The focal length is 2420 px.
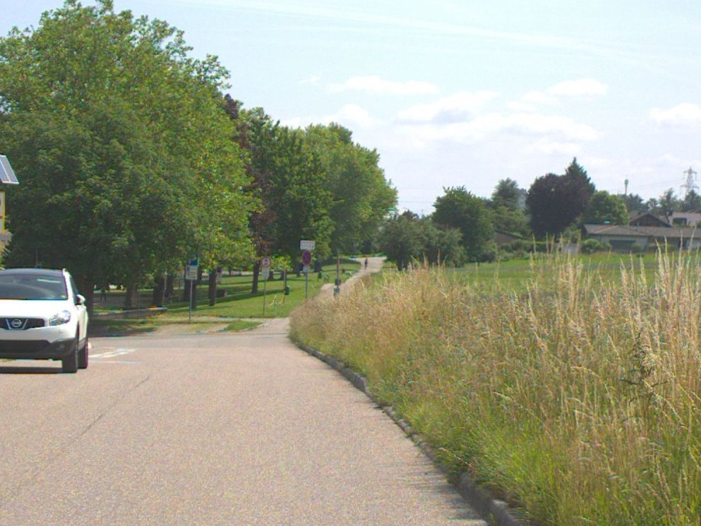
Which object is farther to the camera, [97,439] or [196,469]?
[97,439]

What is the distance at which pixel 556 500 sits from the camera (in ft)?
40.1

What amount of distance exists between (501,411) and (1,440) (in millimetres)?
6319

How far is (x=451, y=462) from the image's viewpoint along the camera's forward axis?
19.2 metres

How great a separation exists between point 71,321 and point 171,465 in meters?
18.5

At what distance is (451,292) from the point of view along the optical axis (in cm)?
2878

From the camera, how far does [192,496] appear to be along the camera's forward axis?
1608 centimetres

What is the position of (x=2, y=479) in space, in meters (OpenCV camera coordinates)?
(-2.48, 1.54, 17.16)

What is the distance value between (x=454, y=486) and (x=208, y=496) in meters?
2.00

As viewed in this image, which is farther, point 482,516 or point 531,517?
point 482,516

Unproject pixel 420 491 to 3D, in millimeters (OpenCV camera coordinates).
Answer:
(482, 1568, 16707)

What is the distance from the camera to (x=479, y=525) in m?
14.5

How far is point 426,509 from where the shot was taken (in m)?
15.4

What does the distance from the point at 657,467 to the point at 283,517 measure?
4.76 meters

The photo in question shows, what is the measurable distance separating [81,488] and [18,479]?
776 mm

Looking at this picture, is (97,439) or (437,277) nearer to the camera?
(97,439)

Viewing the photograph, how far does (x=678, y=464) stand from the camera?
31.7 feet

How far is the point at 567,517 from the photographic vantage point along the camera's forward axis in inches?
479

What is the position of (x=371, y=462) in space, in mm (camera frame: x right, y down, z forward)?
(168, 1574, 19171)

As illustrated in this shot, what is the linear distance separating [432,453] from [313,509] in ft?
15.6

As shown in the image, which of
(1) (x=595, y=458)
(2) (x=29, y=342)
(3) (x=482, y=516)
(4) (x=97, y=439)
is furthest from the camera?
(2) (x=29, y=342)

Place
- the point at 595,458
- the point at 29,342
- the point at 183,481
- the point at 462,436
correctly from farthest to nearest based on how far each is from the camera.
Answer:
the point at 29,342
the point at 462,436
the point at 183,481
the point at 595,458

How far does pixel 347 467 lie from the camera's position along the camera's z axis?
737 inches
